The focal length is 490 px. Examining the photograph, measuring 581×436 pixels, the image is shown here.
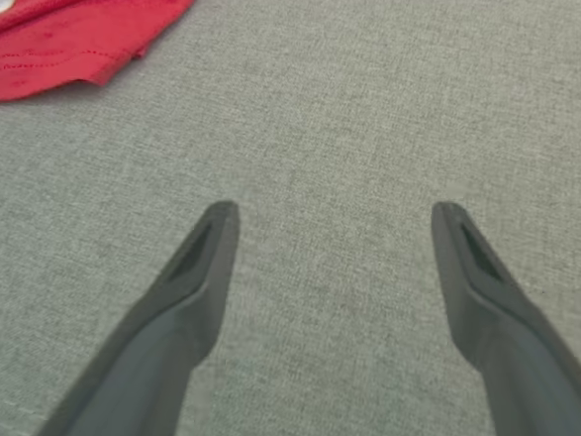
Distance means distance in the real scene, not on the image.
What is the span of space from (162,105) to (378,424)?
0.463 ft

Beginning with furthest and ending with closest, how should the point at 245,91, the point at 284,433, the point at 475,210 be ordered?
1. the point at 245,91
2. the point at 475,210
3. the point at 284,433

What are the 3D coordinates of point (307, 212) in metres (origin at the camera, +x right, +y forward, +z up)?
(0.006, 0.166, 0.002)

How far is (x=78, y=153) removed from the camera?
185 mm

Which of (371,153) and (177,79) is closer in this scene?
(371,153)

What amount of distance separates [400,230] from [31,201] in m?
0.130

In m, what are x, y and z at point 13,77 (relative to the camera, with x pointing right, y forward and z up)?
(-0.112, 0.197, 0.057)

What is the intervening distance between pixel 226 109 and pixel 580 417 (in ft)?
0.527

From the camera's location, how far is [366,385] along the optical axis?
13.9cm

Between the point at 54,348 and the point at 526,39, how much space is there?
0.731ft

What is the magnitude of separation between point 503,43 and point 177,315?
19.5cm

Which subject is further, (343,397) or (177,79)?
(177,79)

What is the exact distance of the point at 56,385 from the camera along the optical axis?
0.146 metres

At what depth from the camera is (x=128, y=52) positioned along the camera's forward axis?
0.662ft

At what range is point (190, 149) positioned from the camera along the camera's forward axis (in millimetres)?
183

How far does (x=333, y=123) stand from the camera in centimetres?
18.6

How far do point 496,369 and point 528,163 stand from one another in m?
0.117

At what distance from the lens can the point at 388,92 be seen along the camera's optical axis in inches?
7.60

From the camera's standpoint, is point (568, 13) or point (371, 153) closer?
point (371, 153)

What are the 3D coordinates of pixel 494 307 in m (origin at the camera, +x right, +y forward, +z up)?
(0.034, 0.079, -0.015)

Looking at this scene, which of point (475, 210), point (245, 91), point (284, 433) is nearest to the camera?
point (284, 433)

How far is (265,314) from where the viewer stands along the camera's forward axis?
5.93 inches

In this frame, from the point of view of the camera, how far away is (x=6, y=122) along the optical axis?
19.5 cm
